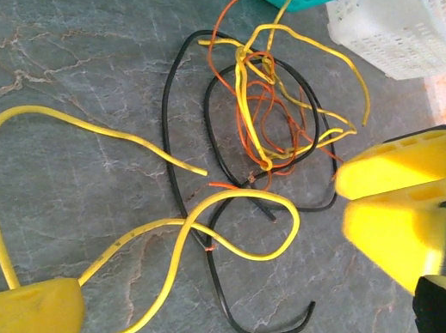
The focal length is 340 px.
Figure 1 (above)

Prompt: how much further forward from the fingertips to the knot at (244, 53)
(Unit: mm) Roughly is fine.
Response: 139

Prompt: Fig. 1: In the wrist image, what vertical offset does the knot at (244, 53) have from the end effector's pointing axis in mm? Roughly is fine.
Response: 47 up

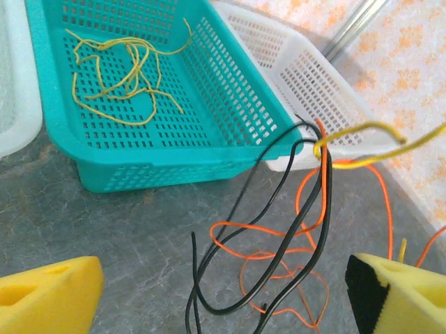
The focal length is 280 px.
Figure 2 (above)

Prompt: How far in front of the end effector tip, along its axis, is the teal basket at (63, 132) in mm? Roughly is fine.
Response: 101

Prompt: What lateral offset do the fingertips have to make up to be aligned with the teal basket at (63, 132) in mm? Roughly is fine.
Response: 106 left

